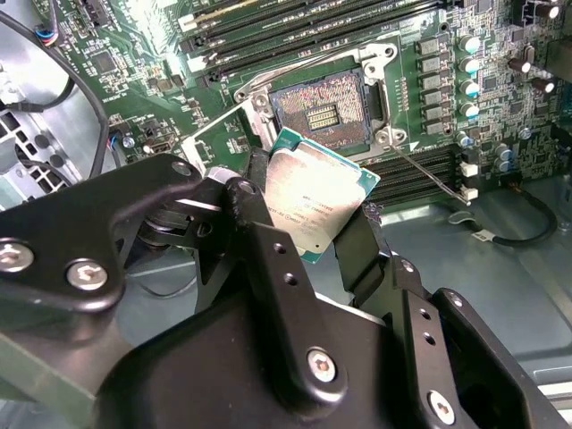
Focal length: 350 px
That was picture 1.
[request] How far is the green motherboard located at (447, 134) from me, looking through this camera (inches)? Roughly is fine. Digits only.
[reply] 9
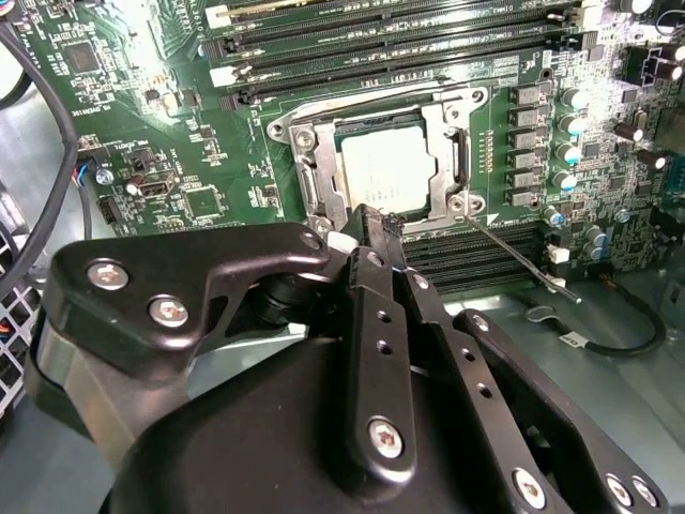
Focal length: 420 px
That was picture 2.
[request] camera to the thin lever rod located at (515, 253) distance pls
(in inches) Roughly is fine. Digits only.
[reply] 9
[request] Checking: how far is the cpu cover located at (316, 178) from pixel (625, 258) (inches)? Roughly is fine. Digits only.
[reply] 7
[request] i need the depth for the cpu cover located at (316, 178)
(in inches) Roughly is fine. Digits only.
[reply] 8
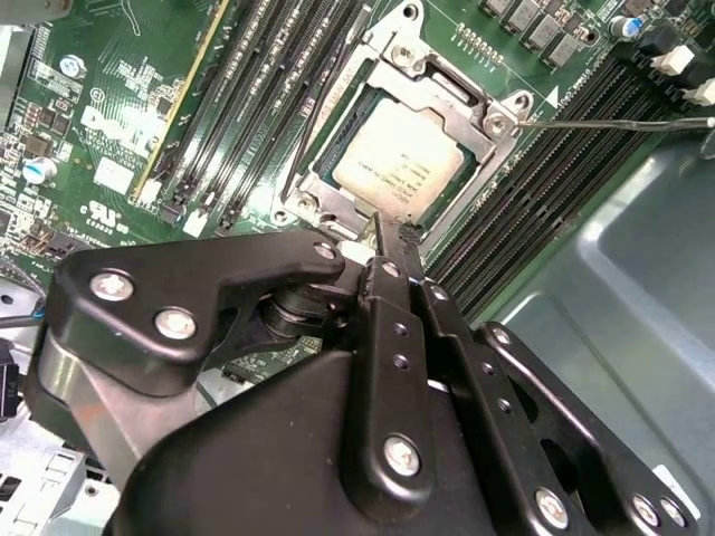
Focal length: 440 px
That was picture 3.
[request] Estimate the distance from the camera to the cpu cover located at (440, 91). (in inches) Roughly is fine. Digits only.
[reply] 7
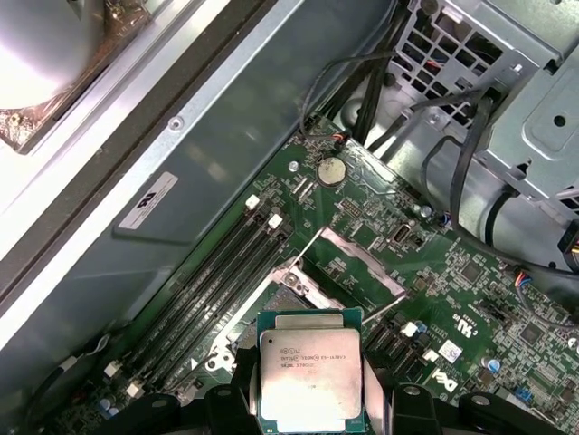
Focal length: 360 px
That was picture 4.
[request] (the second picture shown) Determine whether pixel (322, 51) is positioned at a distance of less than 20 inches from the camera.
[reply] Yes
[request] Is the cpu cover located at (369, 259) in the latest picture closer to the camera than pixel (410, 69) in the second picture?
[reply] No
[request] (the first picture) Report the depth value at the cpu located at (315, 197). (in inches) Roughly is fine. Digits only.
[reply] 6
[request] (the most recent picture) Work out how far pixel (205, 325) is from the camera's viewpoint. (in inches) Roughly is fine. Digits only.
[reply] 10
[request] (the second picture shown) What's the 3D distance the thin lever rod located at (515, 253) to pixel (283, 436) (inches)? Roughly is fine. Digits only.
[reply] 8
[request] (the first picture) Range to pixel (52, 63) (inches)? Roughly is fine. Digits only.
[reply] 9
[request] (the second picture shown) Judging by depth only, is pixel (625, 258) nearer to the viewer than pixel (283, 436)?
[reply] No
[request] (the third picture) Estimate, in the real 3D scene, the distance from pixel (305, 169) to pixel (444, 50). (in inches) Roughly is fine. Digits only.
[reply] 3
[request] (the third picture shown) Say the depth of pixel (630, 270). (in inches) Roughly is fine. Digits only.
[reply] 7
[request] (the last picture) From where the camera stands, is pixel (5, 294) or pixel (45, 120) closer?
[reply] pixel (5, 294)
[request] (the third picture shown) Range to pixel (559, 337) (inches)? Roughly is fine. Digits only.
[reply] 7
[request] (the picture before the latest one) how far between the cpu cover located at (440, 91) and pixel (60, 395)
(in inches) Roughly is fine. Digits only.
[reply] 6
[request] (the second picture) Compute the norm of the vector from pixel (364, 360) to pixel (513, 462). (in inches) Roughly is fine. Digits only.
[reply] 1
